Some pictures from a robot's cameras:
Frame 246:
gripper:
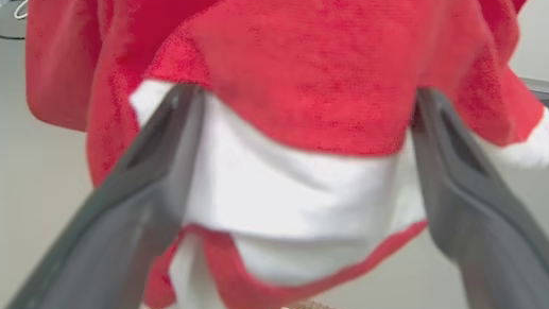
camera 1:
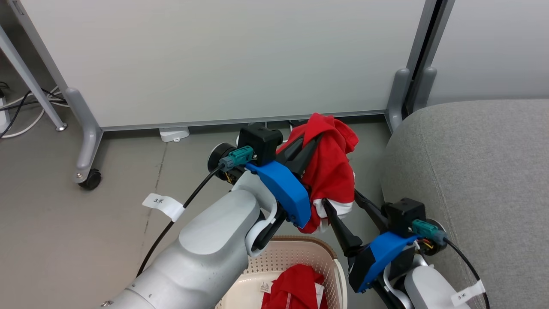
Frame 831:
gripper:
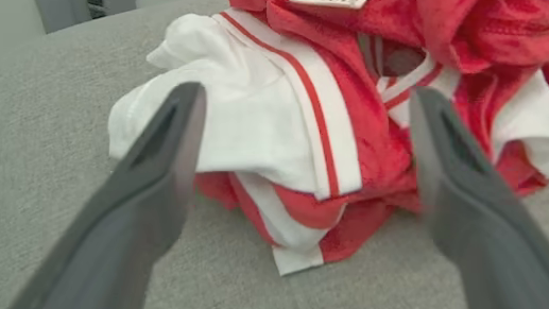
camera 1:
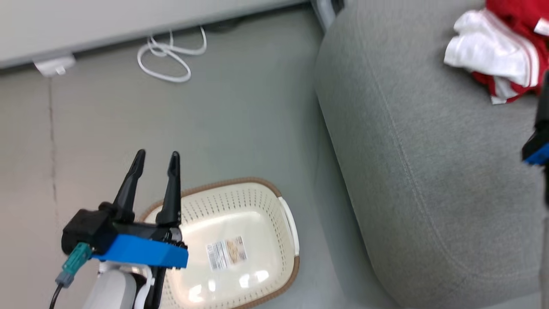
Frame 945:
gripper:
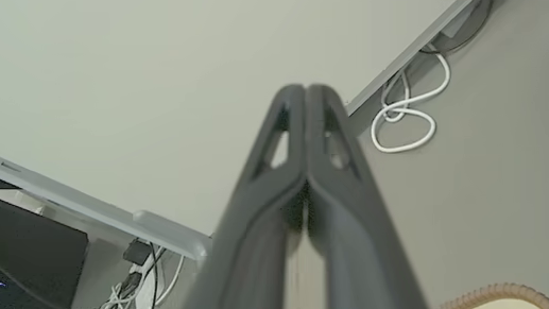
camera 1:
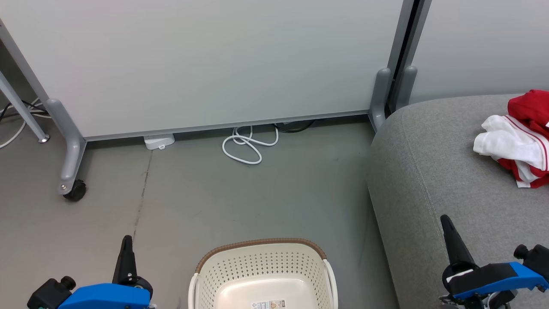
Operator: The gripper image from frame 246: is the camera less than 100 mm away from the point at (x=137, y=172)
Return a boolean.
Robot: true
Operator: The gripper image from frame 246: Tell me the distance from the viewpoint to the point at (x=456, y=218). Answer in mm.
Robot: 80 mm
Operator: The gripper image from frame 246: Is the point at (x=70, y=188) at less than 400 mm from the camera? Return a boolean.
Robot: false
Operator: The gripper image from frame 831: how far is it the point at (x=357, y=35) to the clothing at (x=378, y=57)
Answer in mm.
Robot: 13 mm
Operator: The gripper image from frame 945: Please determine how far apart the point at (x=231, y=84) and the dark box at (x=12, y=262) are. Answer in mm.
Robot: 1692 mm
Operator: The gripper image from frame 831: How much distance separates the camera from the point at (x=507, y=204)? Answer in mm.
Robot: 77 mm
